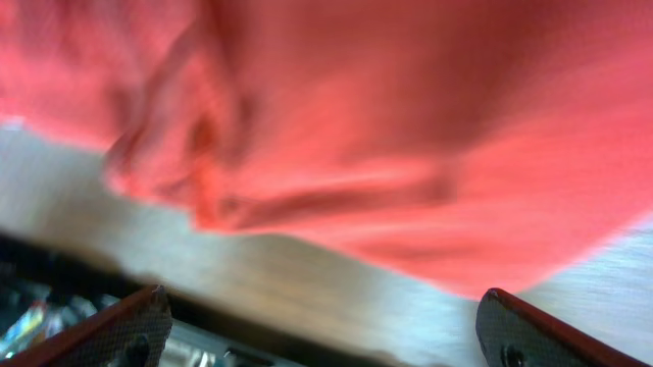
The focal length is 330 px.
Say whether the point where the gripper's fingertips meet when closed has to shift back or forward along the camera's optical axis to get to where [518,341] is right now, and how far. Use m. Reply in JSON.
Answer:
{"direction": "back", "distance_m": 0.019}

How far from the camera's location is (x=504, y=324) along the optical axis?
0.081m

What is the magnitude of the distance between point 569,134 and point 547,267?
0.073 meters

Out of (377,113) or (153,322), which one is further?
(377,113)

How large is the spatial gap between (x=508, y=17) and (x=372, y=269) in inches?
5.45

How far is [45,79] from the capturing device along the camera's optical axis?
0.527 feet

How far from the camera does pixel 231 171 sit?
16.5cm

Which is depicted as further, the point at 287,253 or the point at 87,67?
the point at 287,253

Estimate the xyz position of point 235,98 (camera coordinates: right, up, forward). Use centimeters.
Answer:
(-3.7, 3.5, 13.7)

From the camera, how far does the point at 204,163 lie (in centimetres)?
16.6

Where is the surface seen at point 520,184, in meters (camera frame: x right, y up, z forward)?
(0.074, -0.001, 0.123)

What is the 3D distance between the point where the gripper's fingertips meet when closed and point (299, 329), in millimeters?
197

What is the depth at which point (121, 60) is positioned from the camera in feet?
0.462

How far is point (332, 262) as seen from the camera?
195 millimetres

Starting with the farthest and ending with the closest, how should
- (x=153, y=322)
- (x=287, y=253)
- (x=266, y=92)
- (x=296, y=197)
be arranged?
1. (x=287, y=253)
2. (x=296, y=197)
3. (x=266, y=92)
4. (x=153, y=322)

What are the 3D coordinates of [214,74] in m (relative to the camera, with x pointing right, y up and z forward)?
(-0.044, 0.043, 0.133)

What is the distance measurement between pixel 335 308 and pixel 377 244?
0.275 ft

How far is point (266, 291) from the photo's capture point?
0.243 metres

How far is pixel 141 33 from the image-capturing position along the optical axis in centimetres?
13.0

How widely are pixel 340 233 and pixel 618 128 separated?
0.386 feet

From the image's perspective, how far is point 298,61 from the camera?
11.9cm

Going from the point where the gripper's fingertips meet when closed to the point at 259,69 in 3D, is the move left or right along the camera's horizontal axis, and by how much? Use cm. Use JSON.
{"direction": "left", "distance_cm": 2.4}

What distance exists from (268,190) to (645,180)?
14.6 centimetres

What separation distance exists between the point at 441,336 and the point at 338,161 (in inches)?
5.97

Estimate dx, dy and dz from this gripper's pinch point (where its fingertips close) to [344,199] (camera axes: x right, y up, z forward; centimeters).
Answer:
(1.0, 2.7, 6.2)

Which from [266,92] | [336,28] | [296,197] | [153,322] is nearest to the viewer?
[153,322]
